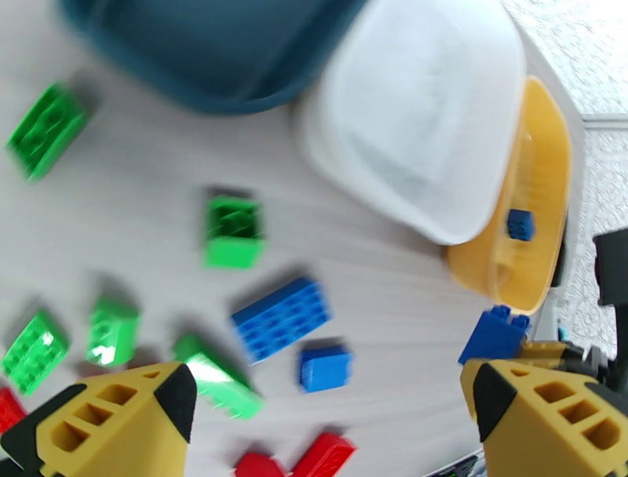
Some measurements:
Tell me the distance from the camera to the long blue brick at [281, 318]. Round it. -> about 8 in
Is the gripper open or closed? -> The gripper is open, with its two fingers wide apart.
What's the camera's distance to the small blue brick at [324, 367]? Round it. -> about 9 in
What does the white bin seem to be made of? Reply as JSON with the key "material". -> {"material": "plastic"}
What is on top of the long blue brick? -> It has rows of raised round studs on top.
